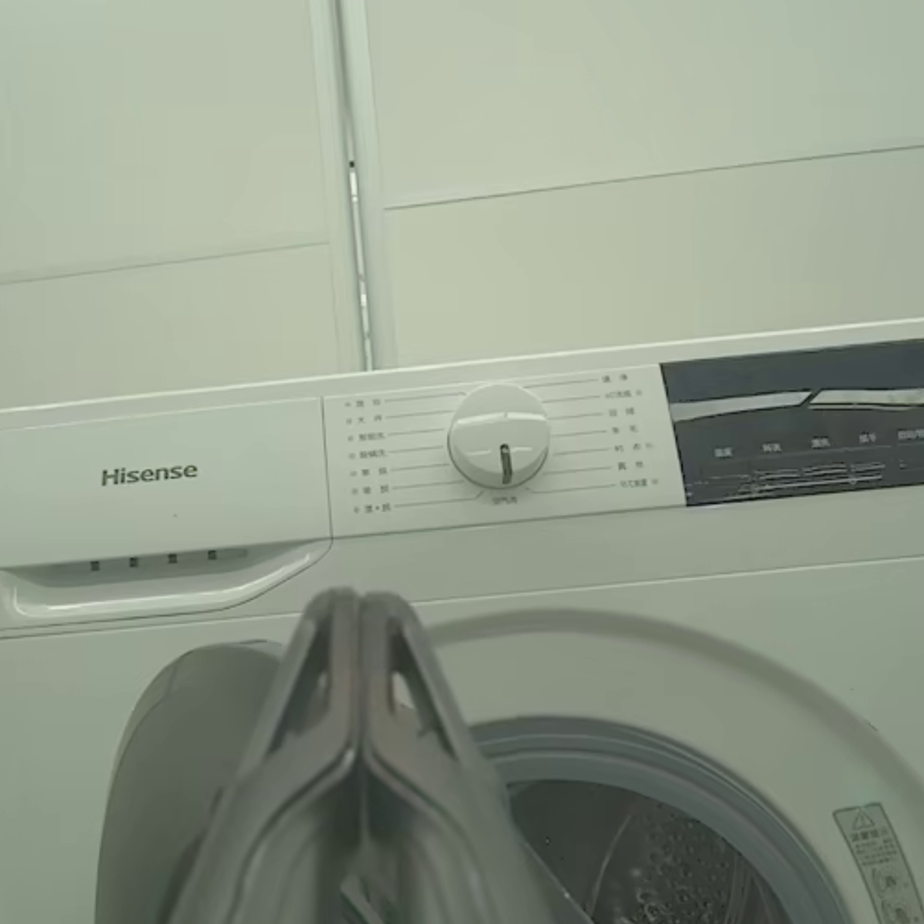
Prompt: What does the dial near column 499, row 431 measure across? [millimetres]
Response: around 48 millimetres

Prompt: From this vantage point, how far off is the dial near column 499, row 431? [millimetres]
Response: around 429 millimetres

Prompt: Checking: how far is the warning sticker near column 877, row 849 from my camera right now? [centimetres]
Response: around 43.0 centimetres

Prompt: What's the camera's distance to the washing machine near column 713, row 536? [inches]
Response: around 16.5 inches

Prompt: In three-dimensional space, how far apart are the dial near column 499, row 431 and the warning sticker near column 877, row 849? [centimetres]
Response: around 27.4 centimetres

